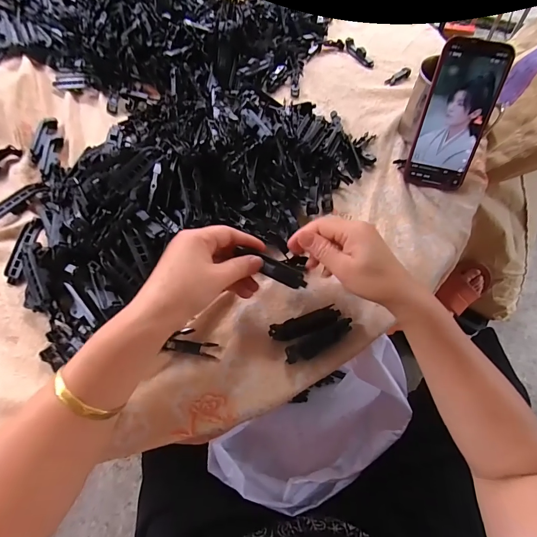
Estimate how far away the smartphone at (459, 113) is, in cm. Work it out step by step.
Opposite edges: (484, 39), (430, 186)
Physical size across the line of sight: about 18.8 cm
Apparent size = sqrt((484 - 430)^2 + (186 - 39)^2) = 157 px
Focal length: about 320 px
Distance = focal length * physical size / apparent size = 320 * 18.8 / 157 = 38.3 cm
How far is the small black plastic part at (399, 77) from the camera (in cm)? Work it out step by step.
Opposite edges: (385, 85), (410, 68)
Physical size across the line of sight: about 4.9 cm
Apparent size = sqrt((410 - 385)^2 + (85 - 68)^2) = 30 px
Distance = focal length * physical size / apparent size = 320 * 4.9 / 30 = 52.3 cm
